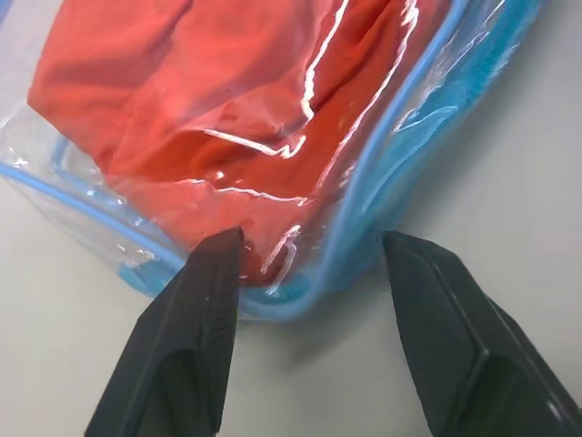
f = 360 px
[request] Does point (275, 264) sit beyond the 5 cm mark from the camera? Write 1 for yes and 0 for no.
[reply] 1
[request] Camera-to-point (192, 253) range? Roughly is fine.
[reply] 8 cm.
[request] What's the distance from my viewpoint to point (272, 174)? Roughly is fine.
[reply] 11 cm.
[request] Depth order question: does point (476, 306) come after point (291, 248) going away from the camera? Write 1 for yes and 0 for no.
[reply] 0
[request] What's the z-distance of point (380, 28) from the camera? Roughly is fine.
[reply] 10 cm.
[request] what's the real distance point (275, 264) to point (476, 306)
Roughly is fine.
[reply] 5 cm.
[request] How far is point (192, 253) away from point (291, 248)? Roughly is fine.
[reply] 3 cm.
